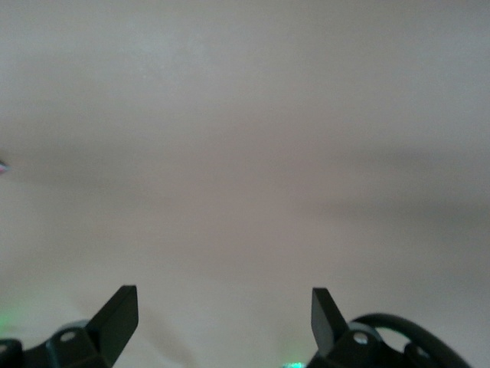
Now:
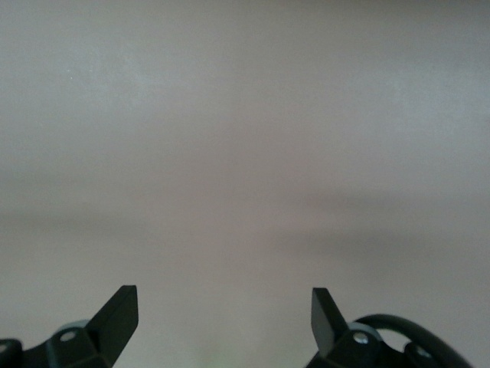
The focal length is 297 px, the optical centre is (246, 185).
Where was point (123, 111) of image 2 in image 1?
[196, 105]
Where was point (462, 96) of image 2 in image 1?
out of view
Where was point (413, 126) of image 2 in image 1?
out of view
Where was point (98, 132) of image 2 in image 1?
[173, 128]
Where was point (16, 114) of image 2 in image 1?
[97, 116]
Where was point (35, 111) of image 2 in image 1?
[114, 112]
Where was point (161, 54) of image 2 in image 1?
[232, 41]
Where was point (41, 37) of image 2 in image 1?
[114, 38]
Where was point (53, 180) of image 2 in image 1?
[135, 177]
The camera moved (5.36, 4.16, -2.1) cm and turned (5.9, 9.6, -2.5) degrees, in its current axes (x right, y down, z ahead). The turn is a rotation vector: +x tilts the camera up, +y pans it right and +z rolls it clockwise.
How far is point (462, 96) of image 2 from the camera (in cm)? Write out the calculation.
Same point in image 1: out of view, so can't triangulate
Estimated depth ≈ 52.2 cm
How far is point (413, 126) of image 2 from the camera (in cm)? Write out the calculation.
Same point in image 1: out of view, so can't triangulate
Estimated depth ≈ 53.5 cm
